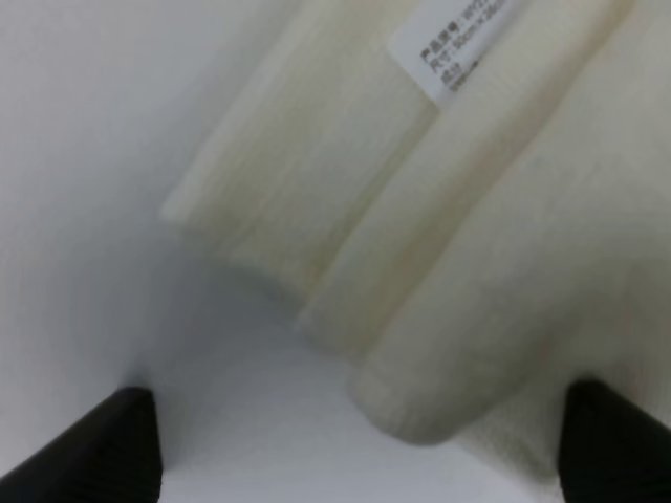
[request] vertical gripper-frame offset to the white label?
[reply] up by 2.7 in
[request] How far do the fingertips need to slide left or right to match up with the white label?
[reply] right by 0.6 in
[request] Guess how far the white label is from the lens.
[reply] 4.3 in
